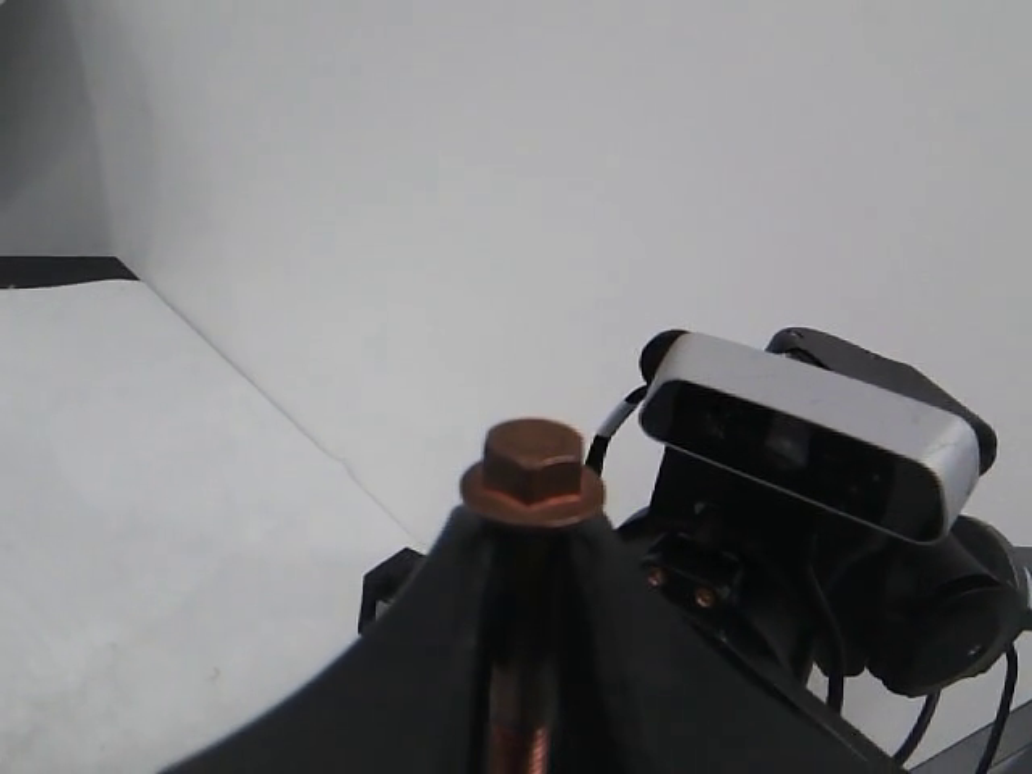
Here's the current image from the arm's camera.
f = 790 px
Q: Judging by the image, how wide do you think the copper-coloured hex-head metal bolt seen at (532, 479) is?
A: around 0.7 inches
Q: Find the depth of the copper-coloured hex-head metal bolt seen at (532, 479).
A: around 4.0 inches
